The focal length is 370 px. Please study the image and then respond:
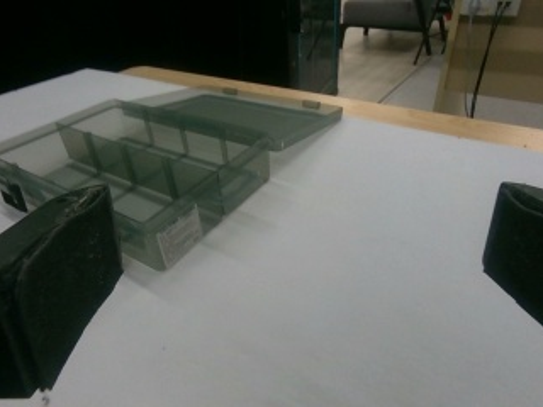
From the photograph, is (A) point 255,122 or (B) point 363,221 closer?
(B) point 363,221

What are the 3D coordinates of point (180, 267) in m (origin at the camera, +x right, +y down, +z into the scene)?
(-0.057, 0.040, 0.234)

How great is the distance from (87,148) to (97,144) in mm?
19

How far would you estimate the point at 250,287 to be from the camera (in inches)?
8.47

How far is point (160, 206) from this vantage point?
11.25 inches

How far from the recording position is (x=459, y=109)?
55.37 inches

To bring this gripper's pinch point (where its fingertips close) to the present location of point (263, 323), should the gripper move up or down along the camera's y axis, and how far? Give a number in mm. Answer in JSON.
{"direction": "down", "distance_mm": 56}

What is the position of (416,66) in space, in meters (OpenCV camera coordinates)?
(1.089, -1.025, 2.748)

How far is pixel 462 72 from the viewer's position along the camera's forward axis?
1398mm

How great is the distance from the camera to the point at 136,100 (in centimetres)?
50.1

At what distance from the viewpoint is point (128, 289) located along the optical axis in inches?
8.74

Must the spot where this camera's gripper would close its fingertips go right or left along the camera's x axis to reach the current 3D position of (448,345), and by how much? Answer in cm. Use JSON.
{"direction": "right", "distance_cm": 7.4}

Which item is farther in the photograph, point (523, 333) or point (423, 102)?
point (423, 102)

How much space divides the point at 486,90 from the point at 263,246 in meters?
1.49

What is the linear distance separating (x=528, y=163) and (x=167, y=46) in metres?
0.98

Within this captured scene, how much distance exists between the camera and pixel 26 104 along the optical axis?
0.54 m

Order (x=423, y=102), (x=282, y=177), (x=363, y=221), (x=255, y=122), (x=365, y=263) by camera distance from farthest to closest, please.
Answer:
1. (x=423, y=102)
2. (x=255, y=122)
3. (x=282, y=177)
4. (x=363, y=221)
5. (x=365, y=263)

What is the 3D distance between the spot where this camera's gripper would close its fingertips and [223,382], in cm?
9.9

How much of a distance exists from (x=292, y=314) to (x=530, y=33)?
4.925 ft

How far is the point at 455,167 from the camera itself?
0.30 m

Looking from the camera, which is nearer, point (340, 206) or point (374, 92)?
point (340, 206)

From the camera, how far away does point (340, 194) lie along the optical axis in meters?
0.29

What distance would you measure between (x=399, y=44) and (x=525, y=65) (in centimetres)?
231.0

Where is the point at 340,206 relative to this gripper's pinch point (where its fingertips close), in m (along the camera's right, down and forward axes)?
(0.041, -0.005, 0.162)

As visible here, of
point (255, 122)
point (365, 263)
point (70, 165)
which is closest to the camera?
point (365, 263)

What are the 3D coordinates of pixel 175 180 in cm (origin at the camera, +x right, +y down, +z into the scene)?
(-7.2, -1.7, 28.0)

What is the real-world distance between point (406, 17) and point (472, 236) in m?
3.10
